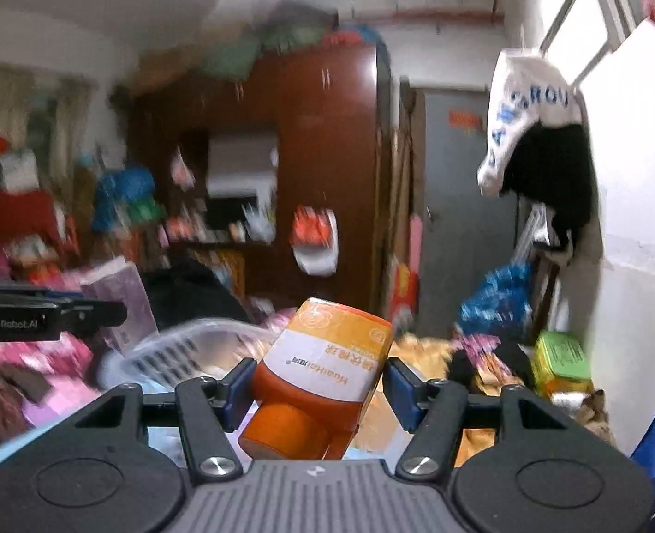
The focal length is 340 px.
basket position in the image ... x=178, y=354
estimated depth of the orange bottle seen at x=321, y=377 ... 0.11 metres
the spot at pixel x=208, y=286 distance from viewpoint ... 1.50 metres
